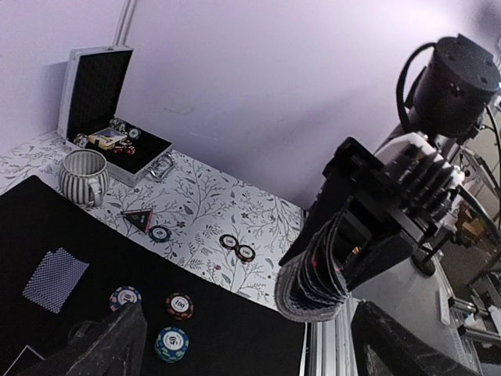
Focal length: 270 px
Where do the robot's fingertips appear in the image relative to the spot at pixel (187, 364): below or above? above
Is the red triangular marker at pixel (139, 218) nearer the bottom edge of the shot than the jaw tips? no
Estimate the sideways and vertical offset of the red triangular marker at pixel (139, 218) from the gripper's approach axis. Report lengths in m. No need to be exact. 0.20 m left, 0.17 m down
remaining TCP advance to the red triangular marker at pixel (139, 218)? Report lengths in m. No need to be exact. around 0.33 m
